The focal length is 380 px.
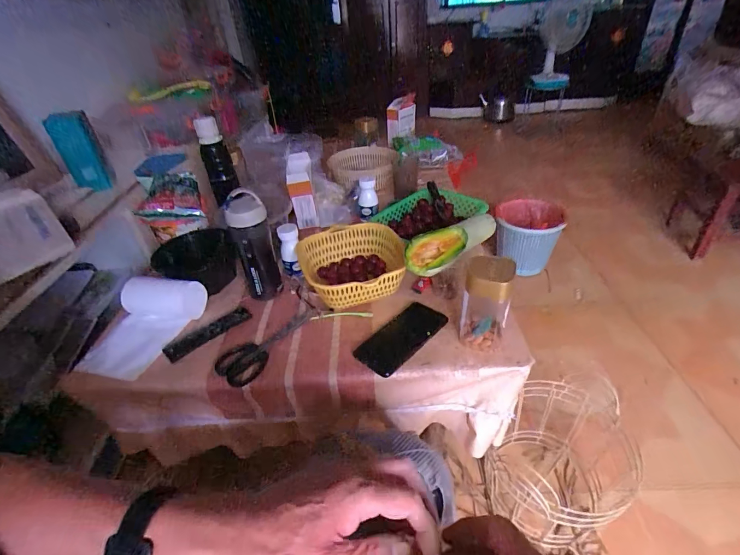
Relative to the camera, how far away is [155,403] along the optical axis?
59.7 centimetres

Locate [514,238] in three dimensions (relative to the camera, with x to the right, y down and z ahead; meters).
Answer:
(0.501, -0.133, 1.300)

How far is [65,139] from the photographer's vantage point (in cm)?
92.0

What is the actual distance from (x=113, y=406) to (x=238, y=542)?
1.562ft

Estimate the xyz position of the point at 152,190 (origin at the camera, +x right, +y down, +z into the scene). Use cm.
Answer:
(-48.4, -19.4, 83.7)

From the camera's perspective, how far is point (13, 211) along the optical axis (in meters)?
0.70

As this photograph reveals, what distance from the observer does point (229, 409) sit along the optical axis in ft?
1.97

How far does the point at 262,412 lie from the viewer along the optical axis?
606 mm

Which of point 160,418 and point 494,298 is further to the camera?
point 160,418

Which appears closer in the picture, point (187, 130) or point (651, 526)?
point (651, 526)

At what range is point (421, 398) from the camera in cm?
59.3

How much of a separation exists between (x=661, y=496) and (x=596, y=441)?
14.2cm

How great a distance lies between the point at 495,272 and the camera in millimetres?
512

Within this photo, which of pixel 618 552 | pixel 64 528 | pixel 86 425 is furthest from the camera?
pixel 618 552

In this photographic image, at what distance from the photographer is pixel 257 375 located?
0.57 meters

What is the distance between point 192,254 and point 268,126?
1.15 metres

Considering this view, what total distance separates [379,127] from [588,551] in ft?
3.86

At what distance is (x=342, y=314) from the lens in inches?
26.30

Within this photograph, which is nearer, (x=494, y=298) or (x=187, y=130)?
(x=494, y=298)

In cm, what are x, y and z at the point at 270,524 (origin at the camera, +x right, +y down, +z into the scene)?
(-6.7, 16.8, 25.5)

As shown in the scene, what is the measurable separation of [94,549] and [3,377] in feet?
1.55

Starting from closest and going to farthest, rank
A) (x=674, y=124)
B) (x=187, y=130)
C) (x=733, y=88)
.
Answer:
(x=187, y=130) < (x=733, y=88) < (x=674, y=124)

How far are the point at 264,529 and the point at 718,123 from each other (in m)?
2.33
